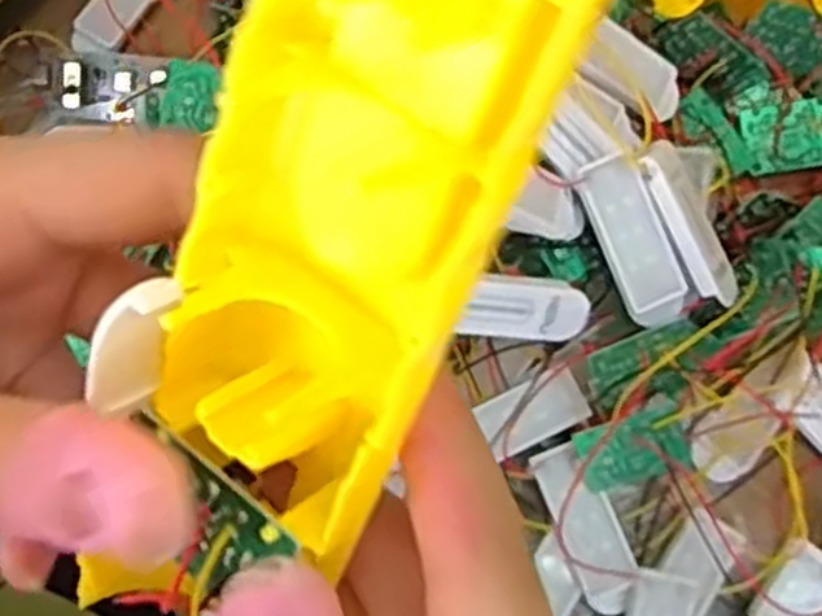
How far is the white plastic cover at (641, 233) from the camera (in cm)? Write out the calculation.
Opposite edges: (600, 163), (667, 324)
Actual size ≈ 5.6 cm
Apparent size = sqrt((667 - 600)^2 + (324 - 163)^2) = 174 px
Focal length ≈ 1030 px
Distance = focal length * actual size / apparent size = 1030 * 5.6 / 174 = 33.1 cm
